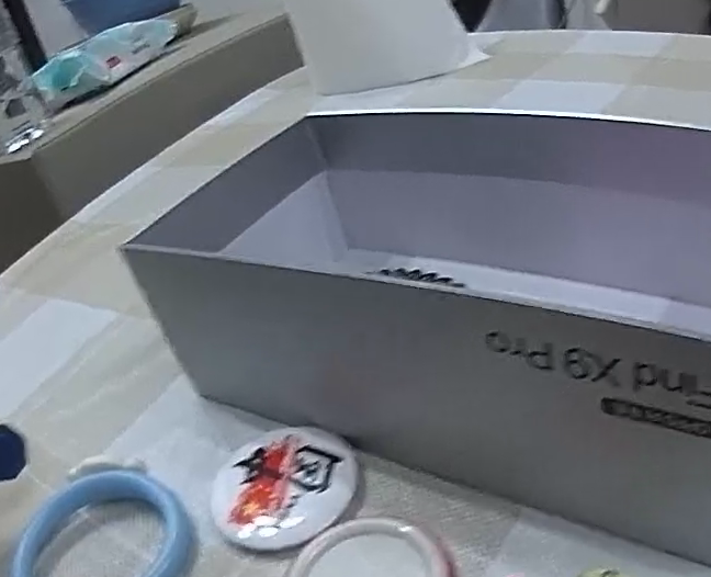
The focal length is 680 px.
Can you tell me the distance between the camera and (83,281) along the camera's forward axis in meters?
0.354

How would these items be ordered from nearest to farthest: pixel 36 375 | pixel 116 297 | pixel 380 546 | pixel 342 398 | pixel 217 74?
1. pixel 380 546
2. pixel 342 398
3. pixel 36 375
4. pixel 116 297
5. pixel 217 74

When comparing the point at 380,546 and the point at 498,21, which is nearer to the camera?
the point at 380,546

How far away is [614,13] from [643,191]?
3.499 ft

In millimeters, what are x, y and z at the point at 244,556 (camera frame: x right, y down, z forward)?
(-31, 70, 169)

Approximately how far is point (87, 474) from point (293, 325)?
103mm

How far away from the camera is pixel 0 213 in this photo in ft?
1.892

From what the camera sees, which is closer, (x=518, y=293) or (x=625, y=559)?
(x=625, y=559)

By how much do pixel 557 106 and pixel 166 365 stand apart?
0.269 m

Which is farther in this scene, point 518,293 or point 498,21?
point 498,21

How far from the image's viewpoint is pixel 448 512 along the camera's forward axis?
16.3cm

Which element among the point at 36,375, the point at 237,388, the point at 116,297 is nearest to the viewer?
the point at 237,388

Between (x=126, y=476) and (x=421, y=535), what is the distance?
9.5cm

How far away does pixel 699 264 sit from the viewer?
0.633 feet

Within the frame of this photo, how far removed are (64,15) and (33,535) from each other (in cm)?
251.8

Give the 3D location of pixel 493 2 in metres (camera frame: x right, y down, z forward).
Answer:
(0.276, -0.621, 1.336)

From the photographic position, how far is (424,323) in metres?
0.141

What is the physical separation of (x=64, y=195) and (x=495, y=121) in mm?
409

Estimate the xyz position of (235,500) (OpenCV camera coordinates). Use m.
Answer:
(-0.034, 0.058, 0.178)

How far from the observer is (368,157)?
0.835 ft

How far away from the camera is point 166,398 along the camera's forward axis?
23.9 cm

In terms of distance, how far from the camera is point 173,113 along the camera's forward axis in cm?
58.4

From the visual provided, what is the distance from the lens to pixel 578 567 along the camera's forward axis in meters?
0.139
